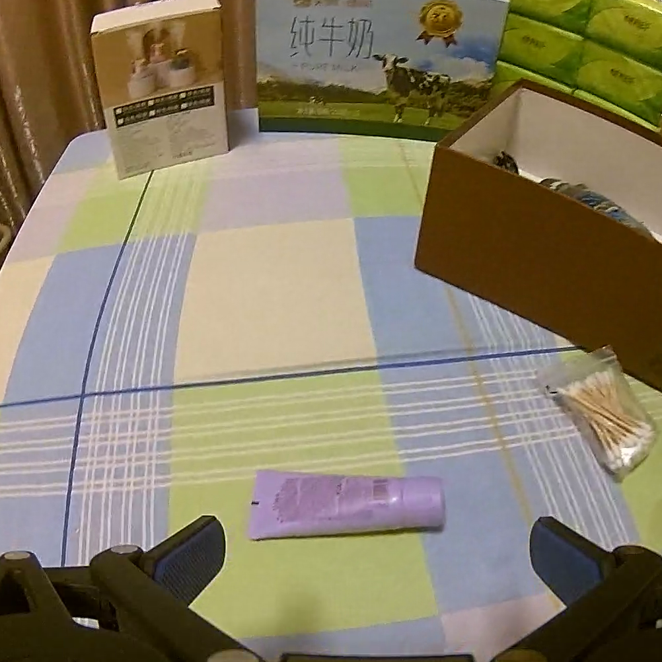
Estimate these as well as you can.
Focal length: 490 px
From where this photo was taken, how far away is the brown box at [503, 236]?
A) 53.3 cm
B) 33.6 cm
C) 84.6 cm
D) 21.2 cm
B)
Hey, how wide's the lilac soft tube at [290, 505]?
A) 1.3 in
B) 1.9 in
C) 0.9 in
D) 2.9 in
A)
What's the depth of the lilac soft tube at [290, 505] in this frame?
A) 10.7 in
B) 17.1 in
A)
